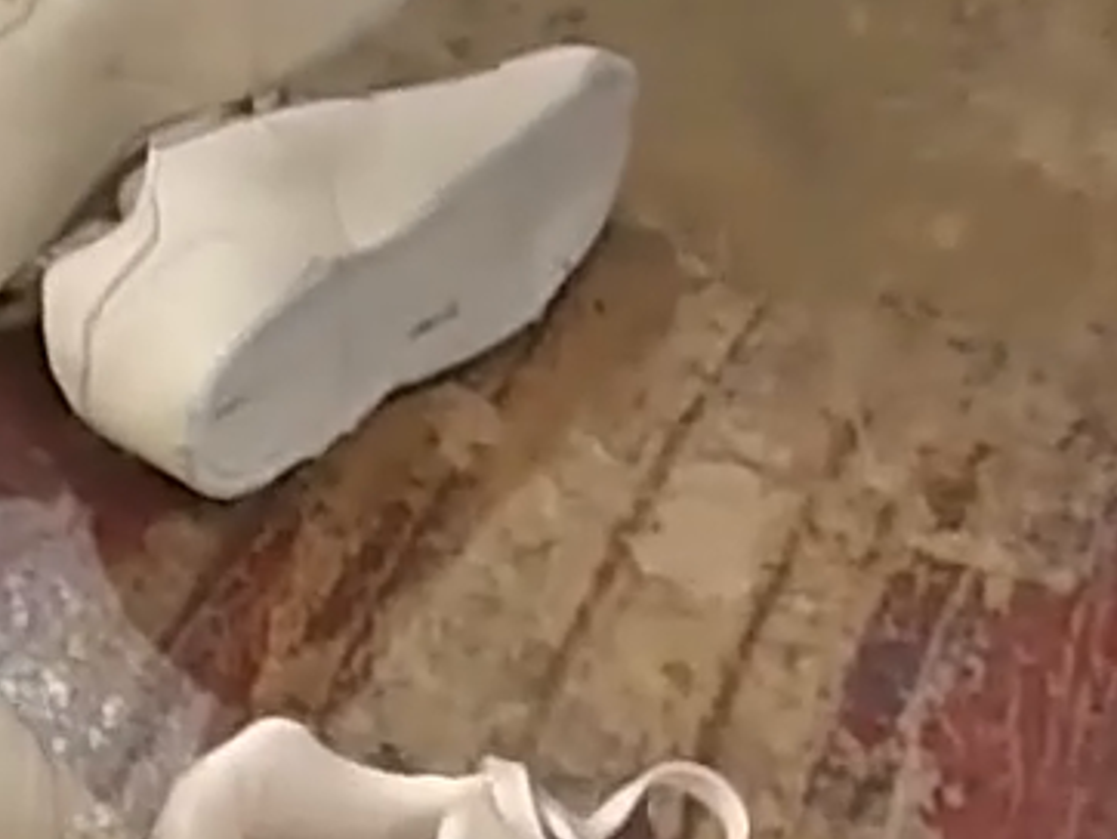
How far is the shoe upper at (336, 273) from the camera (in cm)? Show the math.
Edge pixels: (65, 404), (625, 58)
Actual size ~ 21.9 cm
Size in the image = sqrt((625 - 65)**2 + (404 - 58)**2) = 658 px
Focal length ~ 1850 px
Distance = focal length * actual size / size in the image = 1850 * 21.9 / 658 = 61.6 cm
